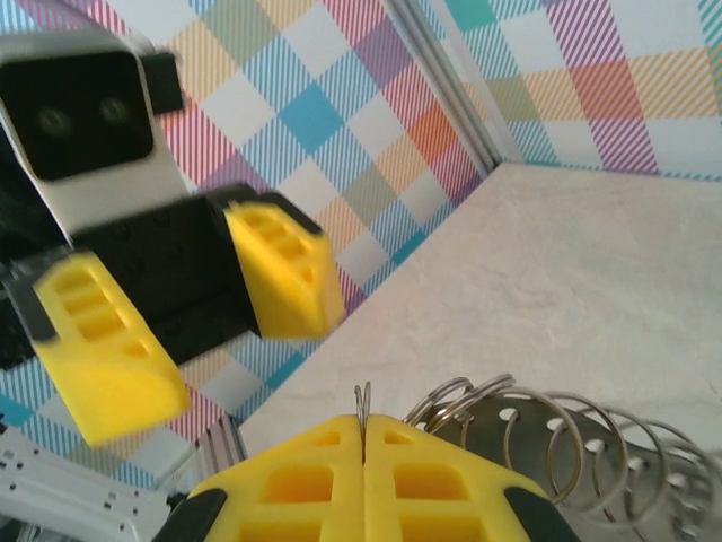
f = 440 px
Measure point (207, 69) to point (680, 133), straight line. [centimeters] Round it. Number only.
66
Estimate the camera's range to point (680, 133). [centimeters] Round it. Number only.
55
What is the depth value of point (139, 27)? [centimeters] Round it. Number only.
62
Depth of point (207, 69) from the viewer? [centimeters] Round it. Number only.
67
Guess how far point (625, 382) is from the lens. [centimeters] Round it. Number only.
44
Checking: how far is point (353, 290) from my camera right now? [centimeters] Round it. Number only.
88
